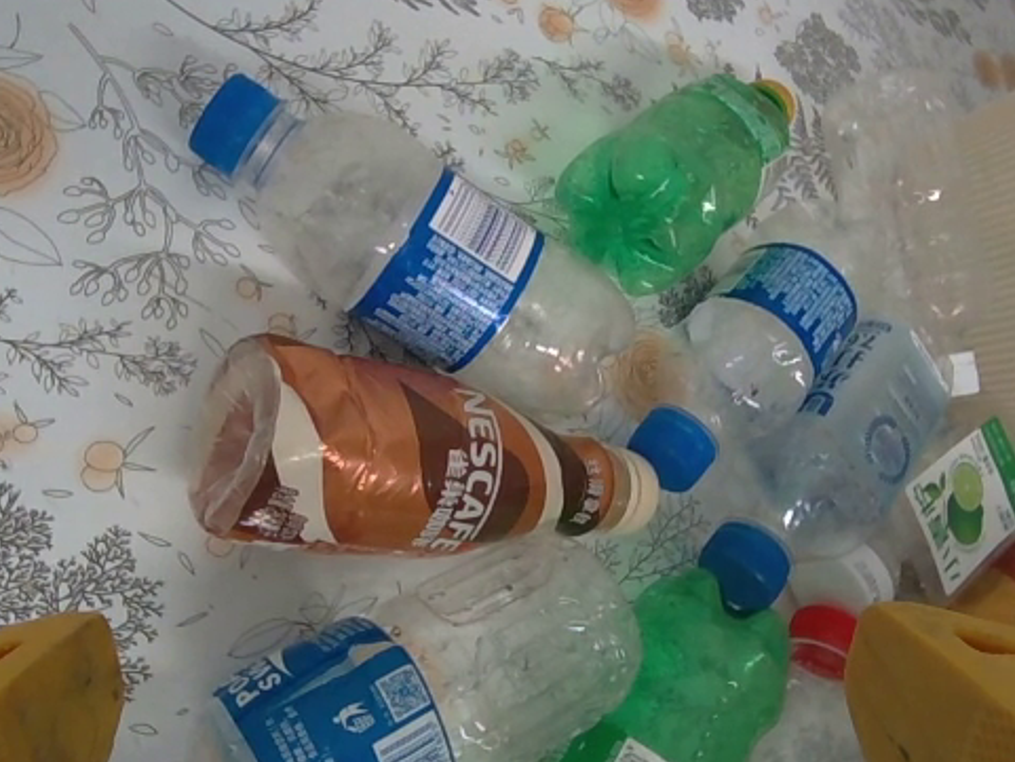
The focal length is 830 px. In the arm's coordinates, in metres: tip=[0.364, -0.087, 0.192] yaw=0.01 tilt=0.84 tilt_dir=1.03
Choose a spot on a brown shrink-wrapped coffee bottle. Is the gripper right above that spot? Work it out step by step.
Brown shrink-wrapped coffee bottle: pixel (414, 469)
Where the gripper would land: (181, 588)
Gap right in the image ≈ 0.049 m
Gap up in the image ≈ 0.033 m
Image right, in the arm's axes = (cos(yaw), sin(yaw)) = (cos(0.01), sin(0.01)) = (1.000, 0.010)
Image up, in the arm's axes = (-sin(yaw), cos(yaw)) = (-0.010, 1.000)
Move = gap right · image right + gap up · image up = 0.049 · (1.000, 0.010) + 0.033 · (-0.010, 1.000) = (0.049, 0.033) m
Target = tip + move = (0.364, -0.087) + (0.049, 0.033) = (0.413, -0.054) m
Distance to move = √(0.049² + 0.033²) = 0.059 m
Lined up (within 0.02 m)? 0.059 ≥ 0.02, so no
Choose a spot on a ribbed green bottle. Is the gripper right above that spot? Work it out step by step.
Ribbed green bottle: pixel (676, 182)
Where the gripper would land: (181, 588)
Gap right in the image ≈ 0.149 m
Gap up in the image ≈ 0.137 m
Image right, in the arm's axes = (cos(yaw), sin(yaw)) = (cos(0.01), sin(0.01)) = (1.000, 0.010)
Image up, in the arm's axes = (-sin(yaw), cos(yaw)) = (-0.010, 1.000)
Move = gap right · image right + gap up · image up = 0.149 · (1.000, 0.010) + 0.137 · (-0.010, 1.000) = (0.148, 0.138) m
Target = tip + move = (0.364, -0.087) + (0.148, 0.138) = (0.512, 0.051) m
Distance to move = √(0.148² + 0.138²) = 0.202 m
Lined up (within 0.02 m)? 0.202 ≥ 0.02, so no
